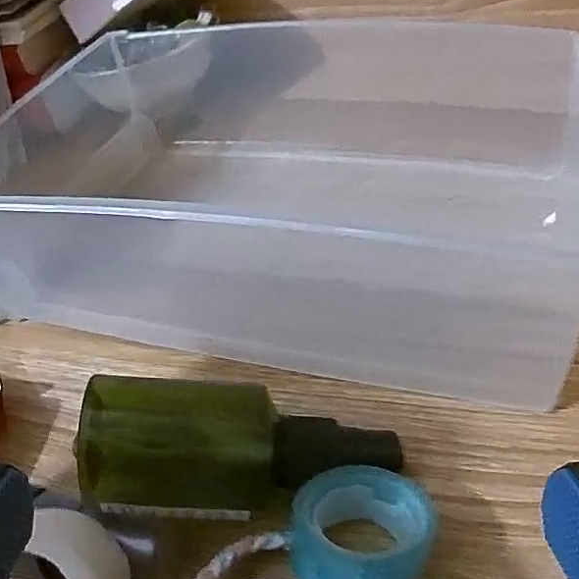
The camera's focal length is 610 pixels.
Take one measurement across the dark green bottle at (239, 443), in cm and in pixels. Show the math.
True size ≈ 3.8 cm
Edge pixels: (235, 517), (243, 384)
Size in pixels = √((243 - 235)² + (517 - 384)²) = 133 px
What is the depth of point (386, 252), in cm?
15.8
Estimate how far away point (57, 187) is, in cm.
29.2
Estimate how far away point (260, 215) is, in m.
0.17
